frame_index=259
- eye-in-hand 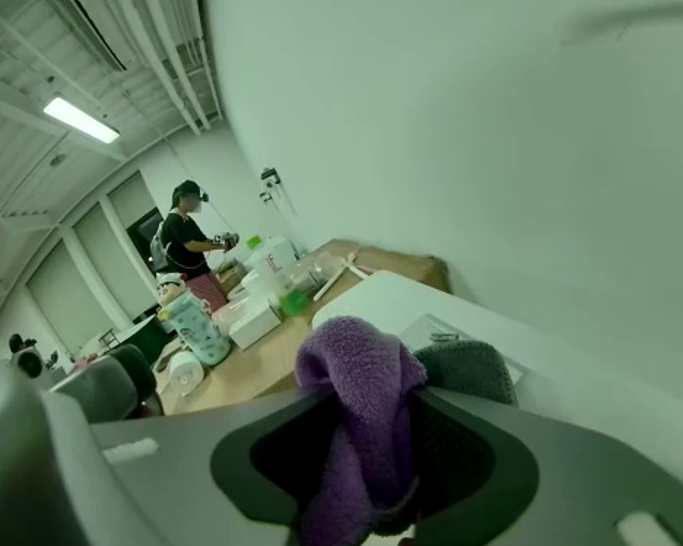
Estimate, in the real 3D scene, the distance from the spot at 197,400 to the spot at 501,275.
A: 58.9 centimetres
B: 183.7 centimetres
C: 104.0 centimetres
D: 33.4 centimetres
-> A
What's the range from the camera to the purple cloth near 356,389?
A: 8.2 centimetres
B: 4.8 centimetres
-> A
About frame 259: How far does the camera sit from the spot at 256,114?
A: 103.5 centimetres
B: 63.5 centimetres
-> A
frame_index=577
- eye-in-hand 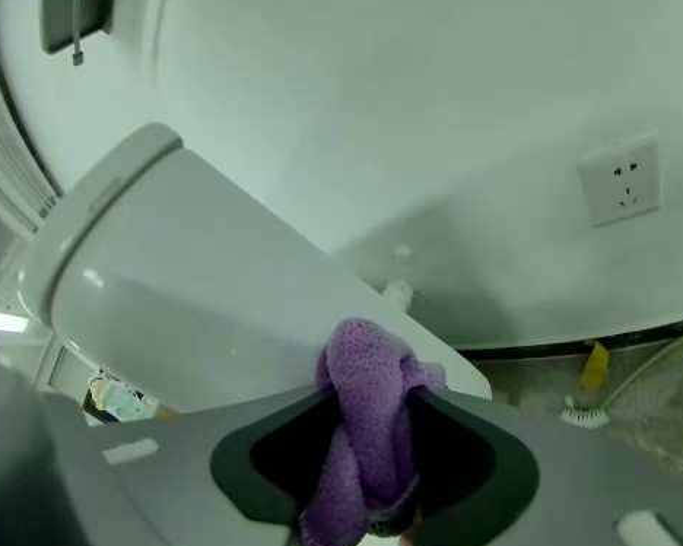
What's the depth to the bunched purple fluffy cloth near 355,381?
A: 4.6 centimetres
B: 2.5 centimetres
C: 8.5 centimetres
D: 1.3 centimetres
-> C
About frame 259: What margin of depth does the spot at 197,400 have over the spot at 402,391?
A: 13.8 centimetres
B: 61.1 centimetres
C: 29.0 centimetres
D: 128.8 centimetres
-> C
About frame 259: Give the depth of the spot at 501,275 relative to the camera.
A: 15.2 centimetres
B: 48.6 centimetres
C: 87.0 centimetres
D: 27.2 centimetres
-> D
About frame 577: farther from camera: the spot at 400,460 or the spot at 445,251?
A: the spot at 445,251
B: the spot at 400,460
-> A
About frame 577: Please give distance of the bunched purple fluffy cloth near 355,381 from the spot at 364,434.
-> 2.3 centimetres
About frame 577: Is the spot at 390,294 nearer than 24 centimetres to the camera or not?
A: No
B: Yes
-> A
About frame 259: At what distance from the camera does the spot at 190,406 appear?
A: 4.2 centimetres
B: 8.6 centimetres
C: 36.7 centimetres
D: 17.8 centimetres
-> C
